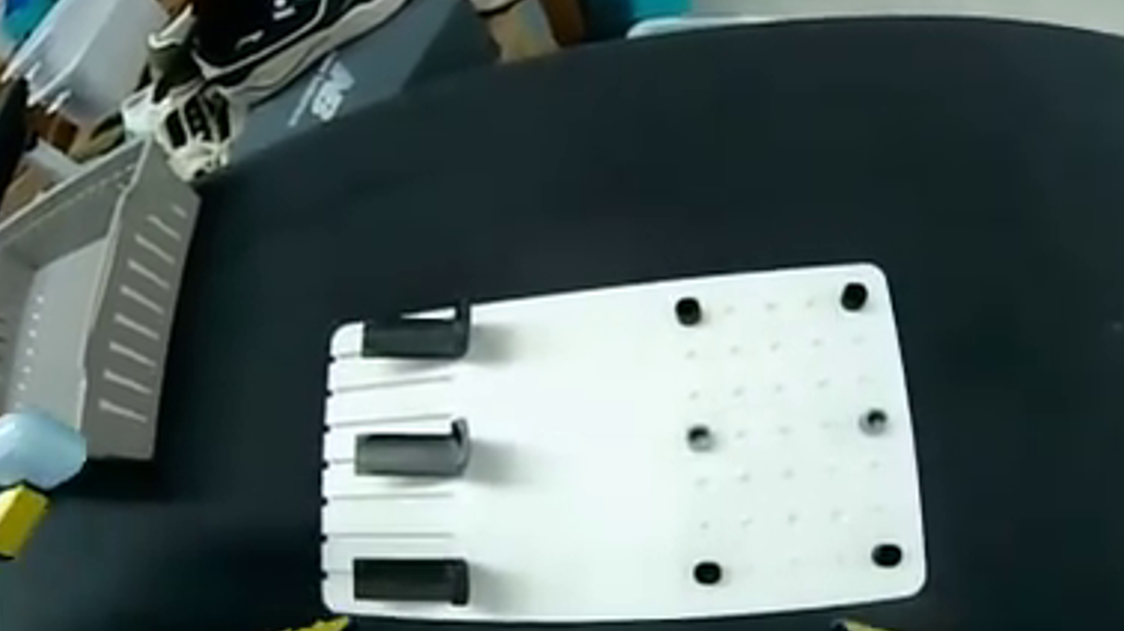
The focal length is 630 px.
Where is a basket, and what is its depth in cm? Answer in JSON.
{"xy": [66, 293], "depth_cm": 44.4}
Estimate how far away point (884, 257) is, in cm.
29.1
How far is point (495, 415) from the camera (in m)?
0.305
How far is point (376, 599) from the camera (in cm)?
27.2
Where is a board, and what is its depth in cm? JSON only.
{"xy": [765, 516], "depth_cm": 26.8}
